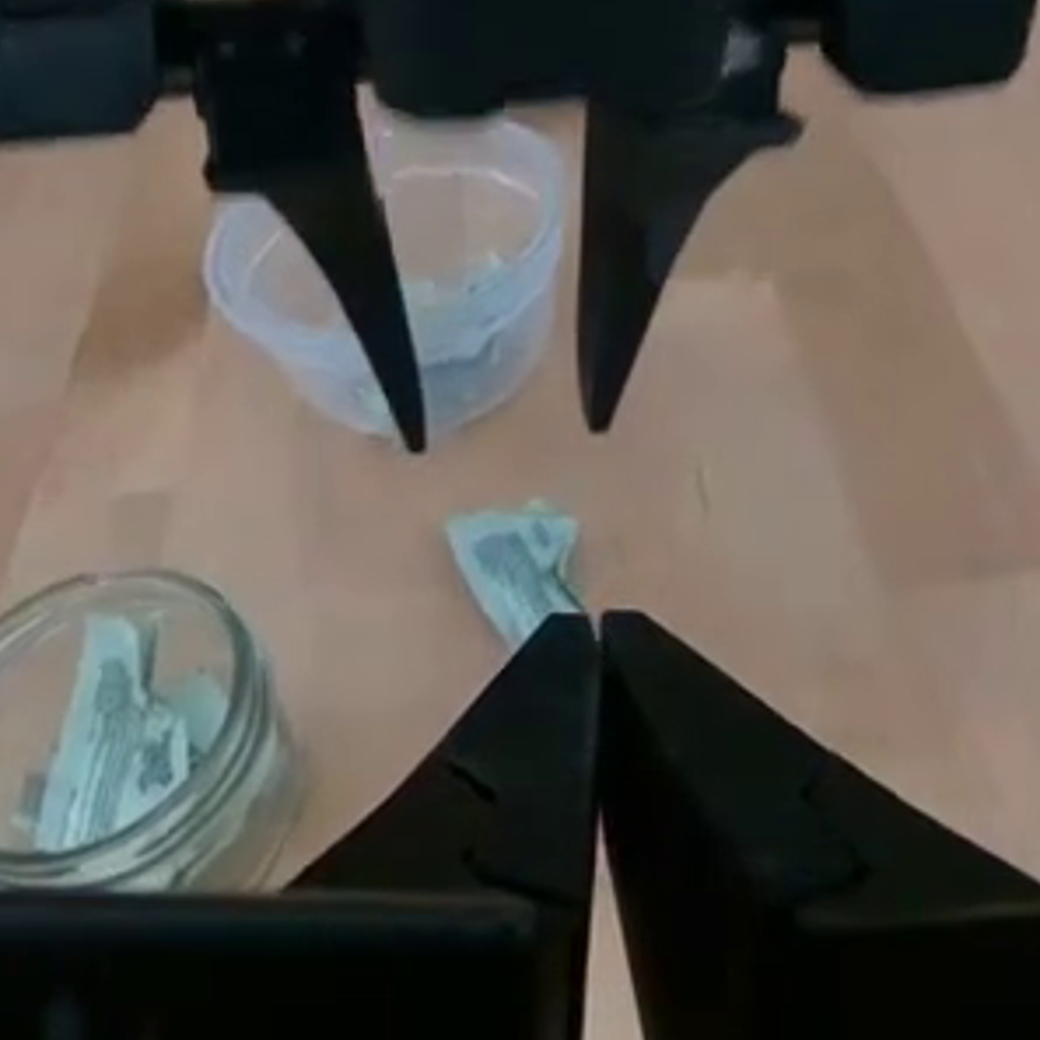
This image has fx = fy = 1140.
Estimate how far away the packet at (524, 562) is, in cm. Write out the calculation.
Physical span ≈ 3.0 cm
Endpoints: (469, 590), (576, 537)
Span in the image = √((576 − 469)² + (590 − 537)²) = 119 px
Depth = focal length × physical span / span in the image = 1140 × 3.0 / 119 = 28.7 cm
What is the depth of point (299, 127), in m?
0.200
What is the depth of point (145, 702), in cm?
23.9
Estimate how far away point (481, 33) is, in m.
0.147
